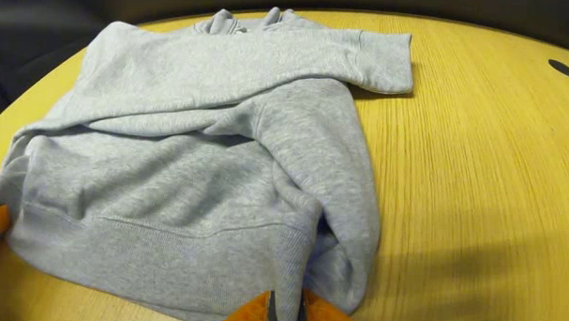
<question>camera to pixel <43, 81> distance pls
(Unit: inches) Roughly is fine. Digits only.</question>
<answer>19</answer>
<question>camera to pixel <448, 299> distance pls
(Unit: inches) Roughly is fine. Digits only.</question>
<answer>5</answer>
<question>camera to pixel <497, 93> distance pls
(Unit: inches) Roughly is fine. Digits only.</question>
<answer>11</answer>
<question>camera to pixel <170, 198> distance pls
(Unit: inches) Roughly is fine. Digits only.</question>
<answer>7</answer>
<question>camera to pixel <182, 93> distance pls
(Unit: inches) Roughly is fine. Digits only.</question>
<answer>11</answer>
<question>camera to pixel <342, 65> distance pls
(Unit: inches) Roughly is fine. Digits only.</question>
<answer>10</answer>
